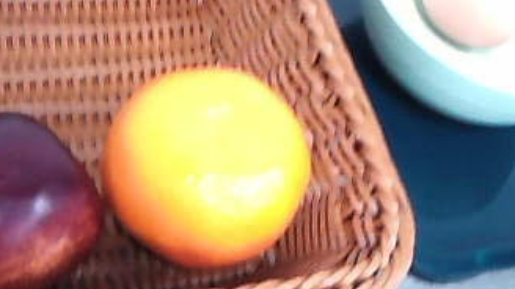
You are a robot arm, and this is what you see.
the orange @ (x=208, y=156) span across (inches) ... 2.9
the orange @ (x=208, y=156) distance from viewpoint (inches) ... 9.5
